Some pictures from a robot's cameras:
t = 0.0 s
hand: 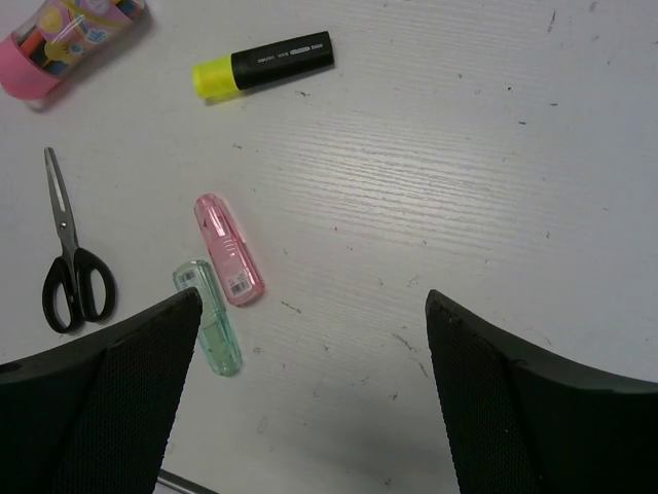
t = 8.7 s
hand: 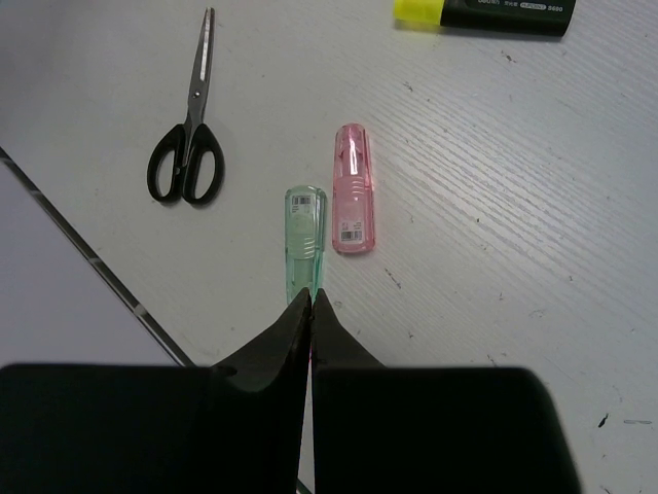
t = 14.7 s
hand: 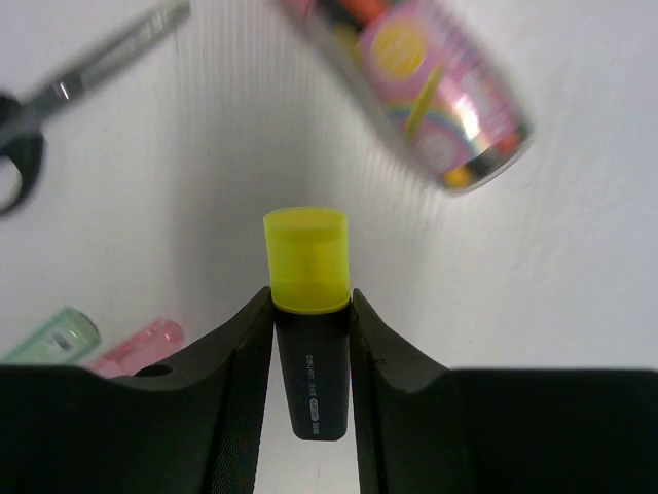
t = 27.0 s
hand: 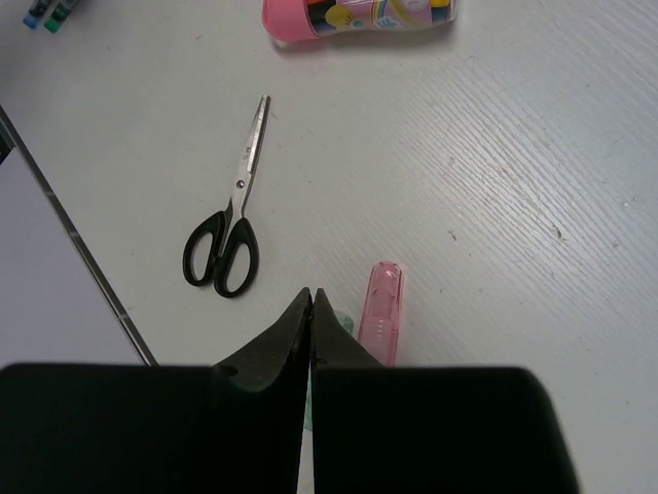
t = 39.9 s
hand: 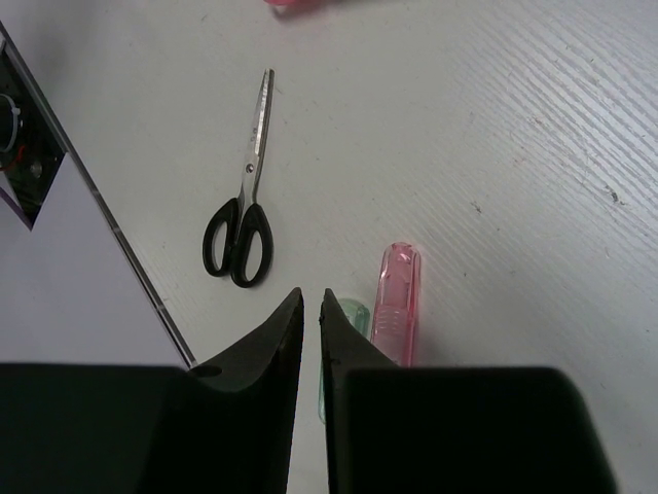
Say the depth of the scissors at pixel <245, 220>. Maybe 0.293m.
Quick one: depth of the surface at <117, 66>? Estimated at 0.382m.
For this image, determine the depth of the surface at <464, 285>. Maybe 0.223m.
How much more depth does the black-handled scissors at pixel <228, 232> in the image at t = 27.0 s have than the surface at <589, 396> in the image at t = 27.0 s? Around 0.079m, I think.
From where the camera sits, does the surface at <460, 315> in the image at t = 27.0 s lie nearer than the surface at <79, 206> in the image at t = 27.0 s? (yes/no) Yes.
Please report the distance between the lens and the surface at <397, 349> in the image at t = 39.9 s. It's 0.230m away.
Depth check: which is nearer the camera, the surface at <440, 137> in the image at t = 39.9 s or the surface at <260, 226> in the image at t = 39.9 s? The surface at <440, 137> in the image at t = 39.9 s.
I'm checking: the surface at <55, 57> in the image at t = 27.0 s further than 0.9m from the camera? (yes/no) No.
